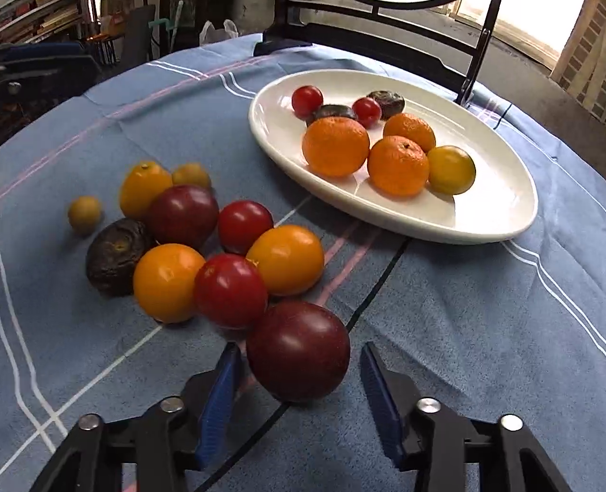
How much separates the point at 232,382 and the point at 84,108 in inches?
16.63

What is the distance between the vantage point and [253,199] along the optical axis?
0.194 meters

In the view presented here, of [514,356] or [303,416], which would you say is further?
[514,356]

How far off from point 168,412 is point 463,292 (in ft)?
0.546

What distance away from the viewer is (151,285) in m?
0.118

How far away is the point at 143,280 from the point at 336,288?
9.8 cm

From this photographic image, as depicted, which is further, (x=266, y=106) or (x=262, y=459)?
(x=266, y=106)

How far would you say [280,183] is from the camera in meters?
0.206

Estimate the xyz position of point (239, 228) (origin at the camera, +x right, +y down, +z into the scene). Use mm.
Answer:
(-33, -9, 149)

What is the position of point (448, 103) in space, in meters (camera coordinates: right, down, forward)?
(0.168, -0.171, 0.285)

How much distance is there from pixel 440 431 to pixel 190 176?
184mm

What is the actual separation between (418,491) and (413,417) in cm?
2.6

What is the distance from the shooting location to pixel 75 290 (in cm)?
13.7

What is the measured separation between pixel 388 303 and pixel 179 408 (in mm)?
114

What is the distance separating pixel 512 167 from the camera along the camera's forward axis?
0.224 m

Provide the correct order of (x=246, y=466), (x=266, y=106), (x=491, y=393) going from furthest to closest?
(x=266, y=106)
(x=491, y=393)
(x=246, y=466)

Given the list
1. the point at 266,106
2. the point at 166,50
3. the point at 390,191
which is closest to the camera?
the point at 390,191

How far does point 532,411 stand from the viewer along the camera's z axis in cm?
11.1

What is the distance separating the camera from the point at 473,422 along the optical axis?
66mm

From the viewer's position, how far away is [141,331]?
0.127 metres

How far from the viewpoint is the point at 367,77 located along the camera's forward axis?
29.7cm

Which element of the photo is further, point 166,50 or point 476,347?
point 166,50

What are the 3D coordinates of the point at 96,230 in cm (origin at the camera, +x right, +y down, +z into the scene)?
(-14.3, -1.5, 16.7)
